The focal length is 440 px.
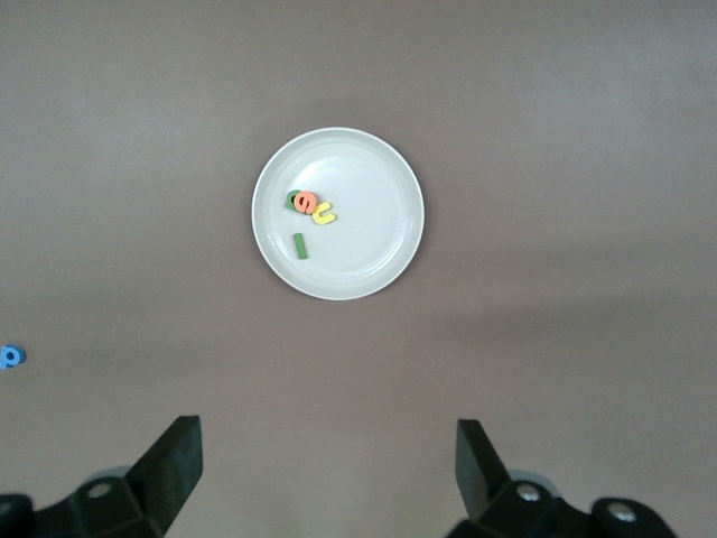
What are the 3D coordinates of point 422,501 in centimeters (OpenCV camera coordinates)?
(8.7, 32.6, 60.9)

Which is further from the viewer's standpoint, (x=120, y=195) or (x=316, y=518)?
(x=316, y=518)

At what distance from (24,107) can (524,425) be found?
737mm

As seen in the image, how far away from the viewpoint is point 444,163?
0.508m

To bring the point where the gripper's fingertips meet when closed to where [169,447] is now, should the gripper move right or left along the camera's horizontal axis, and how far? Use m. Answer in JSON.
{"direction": "left", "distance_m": 0.045}

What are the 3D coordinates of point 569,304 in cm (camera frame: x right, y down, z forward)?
(26.1, 4.2, 54.1)

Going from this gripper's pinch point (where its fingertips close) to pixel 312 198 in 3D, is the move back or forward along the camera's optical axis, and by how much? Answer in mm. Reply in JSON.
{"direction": "forward", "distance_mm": 337}

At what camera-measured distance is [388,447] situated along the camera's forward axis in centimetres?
59.1

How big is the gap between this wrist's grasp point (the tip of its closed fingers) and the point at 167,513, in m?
0.061

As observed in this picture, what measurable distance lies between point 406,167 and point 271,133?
0.162 metres

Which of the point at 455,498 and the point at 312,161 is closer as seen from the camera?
the point at 312,161

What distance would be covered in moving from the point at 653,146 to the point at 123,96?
2.027 feet

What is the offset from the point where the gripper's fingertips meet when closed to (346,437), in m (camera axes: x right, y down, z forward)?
(-0.009, 0.168, 0.426)

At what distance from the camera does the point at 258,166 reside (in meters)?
0.513

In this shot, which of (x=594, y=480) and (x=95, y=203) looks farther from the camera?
(x=594, y=480)

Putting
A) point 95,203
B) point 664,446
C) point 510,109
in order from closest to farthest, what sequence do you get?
point 510,109
point 95,203
point 664,446

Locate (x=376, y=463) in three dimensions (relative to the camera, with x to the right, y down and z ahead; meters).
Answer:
(0.022, 0.266, 0.597)

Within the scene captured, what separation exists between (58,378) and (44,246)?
0.181 m

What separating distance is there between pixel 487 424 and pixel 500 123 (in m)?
0.384

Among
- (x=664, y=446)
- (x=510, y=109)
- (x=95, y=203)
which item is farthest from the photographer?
(x=664, y=446)

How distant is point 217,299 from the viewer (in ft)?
1.805

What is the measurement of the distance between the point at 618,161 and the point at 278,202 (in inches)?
15.86

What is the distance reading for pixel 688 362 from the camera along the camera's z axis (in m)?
0.555

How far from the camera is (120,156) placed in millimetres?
513

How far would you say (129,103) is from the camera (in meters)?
0.500

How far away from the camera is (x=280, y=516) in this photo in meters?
0.620

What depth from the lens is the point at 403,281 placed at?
1.769 ft
